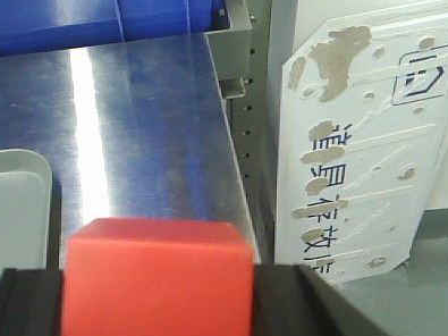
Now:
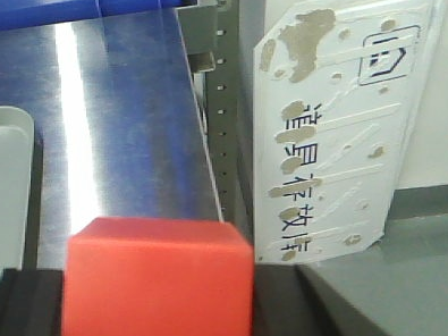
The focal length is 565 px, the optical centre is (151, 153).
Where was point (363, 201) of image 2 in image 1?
[390, 223]
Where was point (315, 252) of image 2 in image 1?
[338, 274]
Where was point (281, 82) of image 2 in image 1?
[310, 101]
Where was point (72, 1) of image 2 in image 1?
[93, 23]
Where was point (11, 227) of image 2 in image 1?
hidden
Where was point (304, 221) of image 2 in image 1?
[328, 243]
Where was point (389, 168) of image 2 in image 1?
[419, 190]
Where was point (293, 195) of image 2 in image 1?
[317, 217]
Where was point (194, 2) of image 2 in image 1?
[226, 26]
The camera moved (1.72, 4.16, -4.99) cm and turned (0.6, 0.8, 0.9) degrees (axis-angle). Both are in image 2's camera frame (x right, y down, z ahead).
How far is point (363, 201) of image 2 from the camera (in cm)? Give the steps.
Match in image 1: (390, 223)
Lens distortion: small
Without the rotation = (390, 223) rotated by (-0.6, -0.8, -0.9) degrees = (382, 225)
Shift in y = 225 - 201 = 24 px
Pixels from centre = 225 - 153 = 72 px
Depth = (focal length × move down - pixels from centre × move ahead) / shift = (565 × 4.16 - 72 × (-4.99)) / 24 = (2350.4 - (-359.28)) / 24 = 2709.68 / 24 = 112.9 cm
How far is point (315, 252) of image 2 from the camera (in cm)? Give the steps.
Match in image 1: (338, 274)
Lens distortion: small
Without the rotation = (338, 274) rotated by (-0.6, -0.8, -0.9) degrees = (332, 277)
Shift in y = 277 - 252 = 25 px
Pixels from centre = 277 - 153 = 124 px
Depth = (focal length × move down - pixels from centre × move ahead) / shift = (565 × 4.16 - 124 × (-4.99)) / 25 = (2350.4 - (-618.76)) / 25 = 2969.16 / 25 = 118.8 cm
